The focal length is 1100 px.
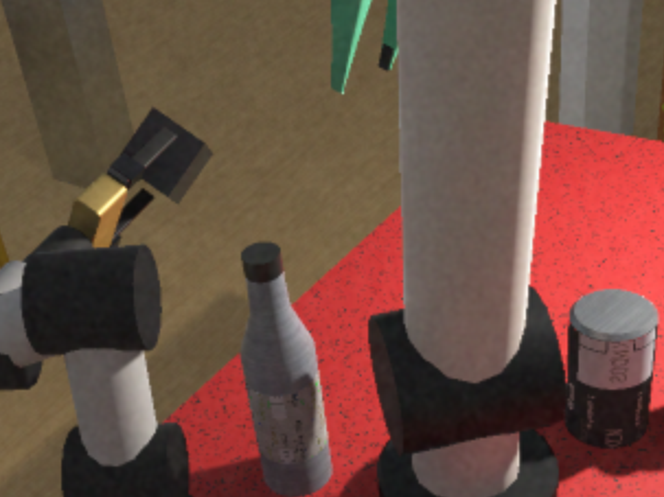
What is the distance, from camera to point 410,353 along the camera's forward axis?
78.5cm

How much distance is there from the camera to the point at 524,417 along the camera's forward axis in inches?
31.60

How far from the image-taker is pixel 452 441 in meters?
0.81

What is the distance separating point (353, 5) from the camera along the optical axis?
933mm
